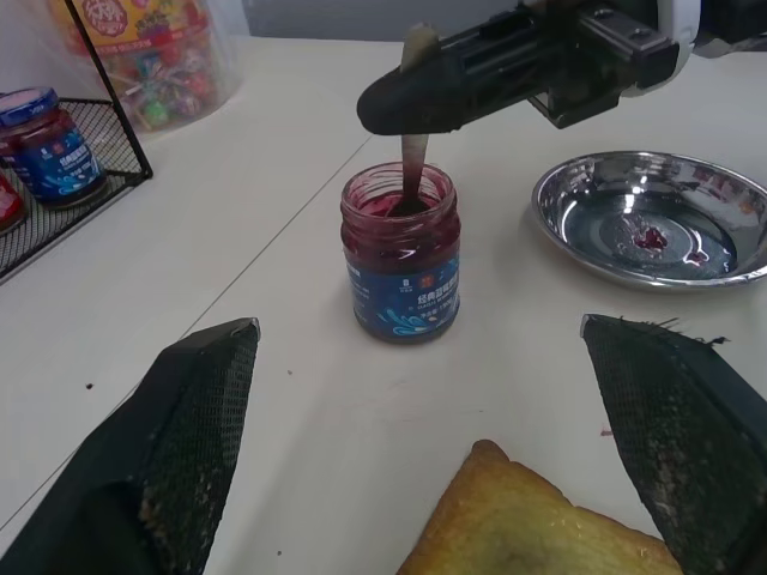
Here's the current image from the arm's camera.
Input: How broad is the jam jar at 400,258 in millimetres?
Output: 53
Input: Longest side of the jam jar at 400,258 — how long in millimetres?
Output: 92
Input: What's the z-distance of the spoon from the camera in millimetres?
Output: 170
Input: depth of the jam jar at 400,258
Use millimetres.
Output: 215
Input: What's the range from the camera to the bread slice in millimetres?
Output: 165
